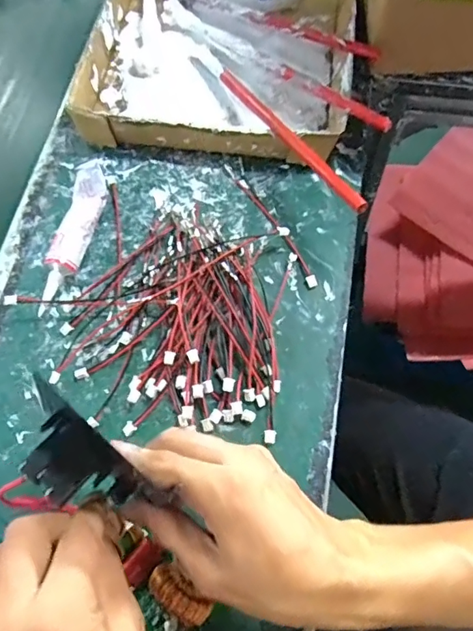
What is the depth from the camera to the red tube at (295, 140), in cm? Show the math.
Opposite edges: (222, 73), (365, 210)
Actual span across the line of sight ≈ 15.6 cm
Span in the image = √((365 − 222)² + (210 − 73)²) = 198 px
Focal length ≈ 490 px
Distance = focal length × actual span ÷ span in the image = 490 × 15.6 ÷ 198 = 38.6 cm
